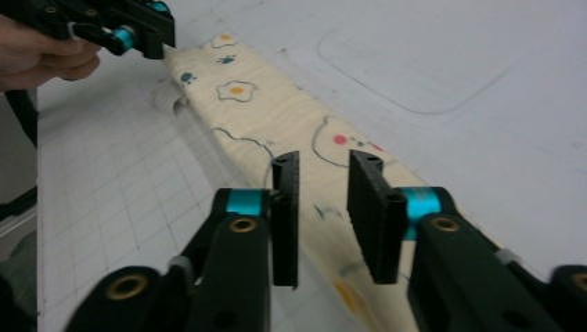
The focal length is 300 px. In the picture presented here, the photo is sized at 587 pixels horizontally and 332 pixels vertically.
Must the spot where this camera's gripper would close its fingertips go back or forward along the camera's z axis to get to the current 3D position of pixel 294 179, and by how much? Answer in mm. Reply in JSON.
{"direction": "back", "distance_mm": 27}

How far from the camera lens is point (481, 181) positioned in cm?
16.1

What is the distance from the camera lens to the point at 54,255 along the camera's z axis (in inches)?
8.61

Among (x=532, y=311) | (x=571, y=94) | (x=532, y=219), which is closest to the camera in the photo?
(x=532, y=311)

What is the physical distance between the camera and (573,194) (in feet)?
0.48

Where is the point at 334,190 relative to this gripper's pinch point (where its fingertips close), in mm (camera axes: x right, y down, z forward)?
(13, 7, 49)

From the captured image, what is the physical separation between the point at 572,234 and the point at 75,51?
0.34 metres

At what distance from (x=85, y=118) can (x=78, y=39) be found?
118 mm

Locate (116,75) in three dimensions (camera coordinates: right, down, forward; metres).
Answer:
(-0.210, -0.108, 0.357)

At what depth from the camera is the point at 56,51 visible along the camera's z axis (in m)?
0.23

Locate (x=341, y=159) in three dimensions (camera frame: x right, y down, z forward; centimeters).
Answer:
(2.7, -0.3, 17.2)

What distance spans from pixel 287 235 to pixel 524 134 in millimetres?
166

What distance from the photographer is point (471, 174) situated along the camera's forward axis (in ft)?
0.54

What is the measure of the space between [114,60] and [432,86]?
14.91 inches

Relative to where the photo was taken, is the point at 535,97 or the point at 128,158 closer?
the point at 535,97

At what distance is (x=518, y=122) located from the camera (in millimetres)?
175

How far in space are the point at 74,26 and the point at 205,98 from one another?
9.8cm

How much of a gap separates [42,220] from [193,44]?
0.23 m

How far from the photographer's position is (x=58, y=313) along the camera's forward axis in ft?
0.62

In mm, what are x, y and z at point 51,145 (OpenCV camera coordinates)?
(-248, -20, 307)

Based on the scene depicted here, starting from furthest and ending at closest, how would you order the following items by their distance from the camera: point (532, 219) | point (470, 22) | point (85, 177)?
point (85, 177)
point (470, 22)
point (532, 219)

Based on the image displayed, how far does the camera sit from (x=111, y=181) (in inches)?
9.74

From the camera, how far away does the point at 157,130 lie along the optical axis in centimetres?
27.0

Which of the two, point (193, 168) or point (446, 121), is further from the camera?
point (193, 168)

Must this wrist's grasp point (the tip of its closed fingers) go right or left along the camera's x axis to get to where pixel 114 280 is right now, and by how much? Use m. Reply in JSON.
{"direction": "left", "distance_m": 0.040}

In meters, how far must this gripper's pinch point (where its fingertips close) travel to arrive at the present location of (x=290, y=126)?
0.09
